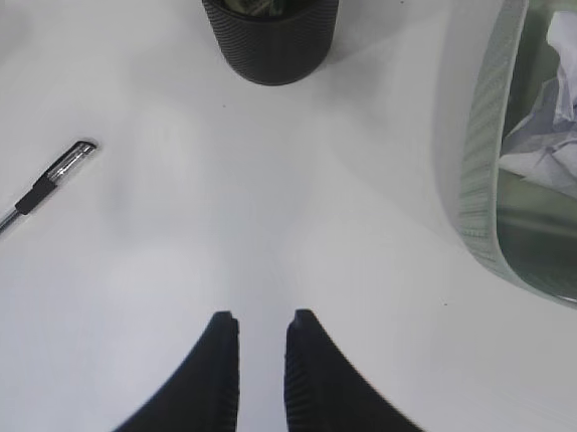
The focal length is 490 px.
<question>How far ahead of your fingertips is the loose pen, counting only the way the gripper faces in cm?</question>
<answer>22.3 cm.</answer>
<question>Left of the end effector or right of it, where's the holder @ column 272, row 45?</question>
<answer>Right.</answer>
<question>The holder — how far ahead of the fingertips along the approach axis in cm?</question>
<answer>18.2 cm.</answer>
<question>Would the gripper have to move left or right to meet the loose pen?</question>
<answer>Left.</answer>
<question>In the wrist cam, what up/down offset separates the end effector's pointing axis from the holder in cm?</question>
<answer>Up by 5.0 cm.</answer>
